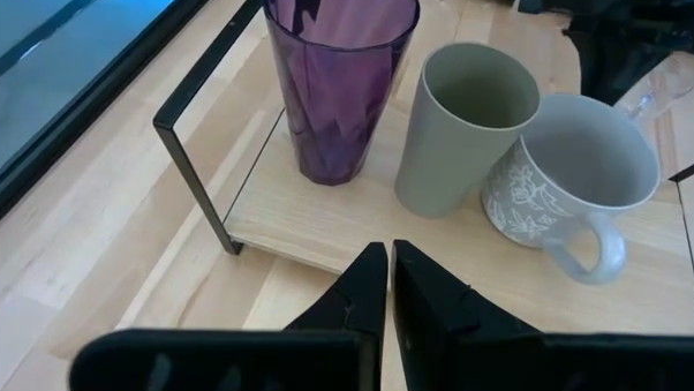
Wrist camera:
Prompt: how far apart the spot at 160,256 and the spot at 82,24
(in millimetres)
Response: Roughly 1777 millimetres.

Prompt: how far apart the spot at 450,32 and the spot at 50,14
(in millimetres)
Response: Roughly 1865 millimetres.

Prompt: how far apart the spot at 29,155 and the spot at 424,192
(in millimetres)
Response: Roughly 359 millimetres.

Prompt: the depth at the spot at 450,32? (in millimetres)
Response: Roughly 524 millimetres.

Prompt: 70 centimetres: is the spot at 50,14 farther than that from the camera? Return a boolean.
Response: True

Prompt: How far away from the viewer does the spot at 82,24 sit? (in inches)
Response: Roughly 63 inches.

